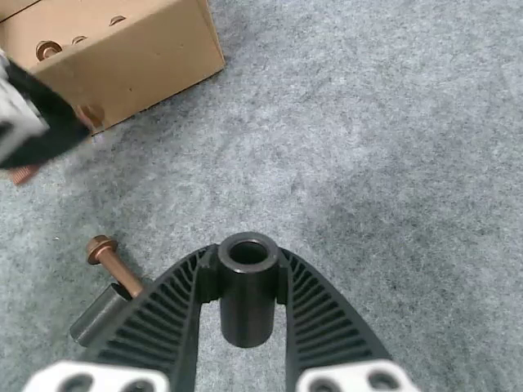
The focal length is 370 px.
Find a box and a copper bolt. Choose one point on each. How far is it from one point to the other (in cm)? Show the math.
Box: at (136, 61), depth ≈ 24.1 cm
Copper bolt: at (102, 247), depth ≈ 23.0 cm
Difference across the image ≈ 12.1 cm
Depth difference = 24.1 - 23.0 = 1.1 cm
Straight-line distance = sqrt(difference across the image^2 + depth difference^2) = sqrt(12.1^2 + 1.1^2) = 12.1 cm
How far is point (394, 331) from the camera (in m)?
0.195
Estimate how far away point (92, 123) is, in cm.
23.4
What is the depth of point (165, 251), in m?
0.235
